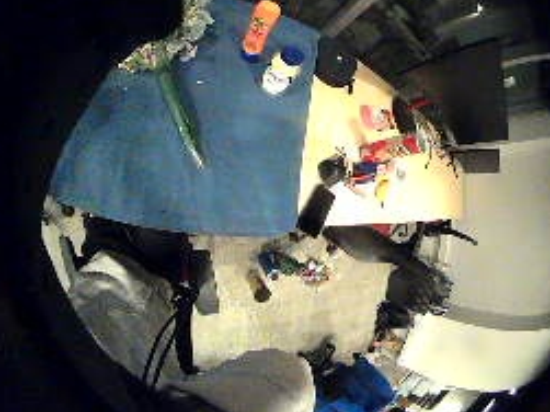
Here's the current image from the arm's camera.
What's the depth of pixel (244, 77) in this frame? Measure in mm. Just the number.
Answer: 341
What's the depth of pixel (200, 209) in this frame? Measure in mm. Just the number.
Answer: 346
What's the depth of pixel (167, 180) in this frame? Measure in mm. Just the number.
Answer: 317
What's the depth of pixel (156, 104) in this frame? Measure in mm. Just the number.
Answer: 280
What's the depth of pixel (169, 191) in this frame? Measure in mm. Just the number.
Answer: 322
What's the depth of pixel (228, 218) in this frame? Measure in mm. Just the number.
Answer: 367
